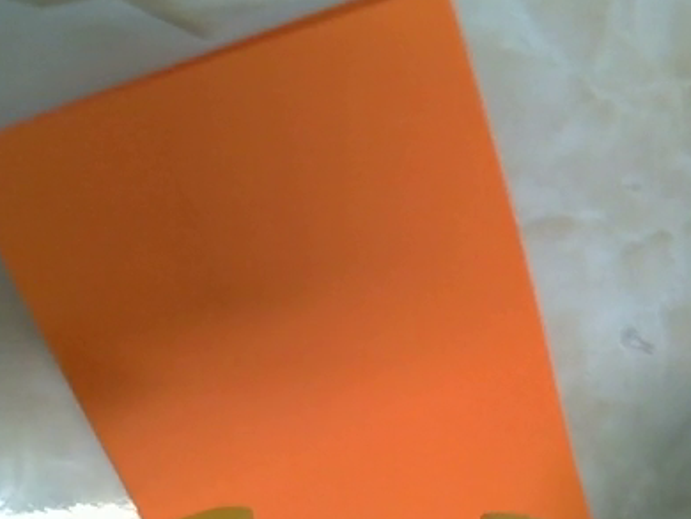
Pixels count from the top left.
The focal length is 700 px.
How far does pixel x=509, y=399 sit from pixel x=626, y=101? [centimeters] 7.9 cm.
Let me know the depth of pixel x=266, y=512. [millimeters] 138 mm.
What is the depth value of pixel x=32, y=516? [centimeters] 12.5 cm.
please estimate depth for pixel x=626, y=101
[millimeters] 173 mm.
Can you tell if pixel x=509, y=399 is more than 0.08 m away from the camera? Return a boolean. True
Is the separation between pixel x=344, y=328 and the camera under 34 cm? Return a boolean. True
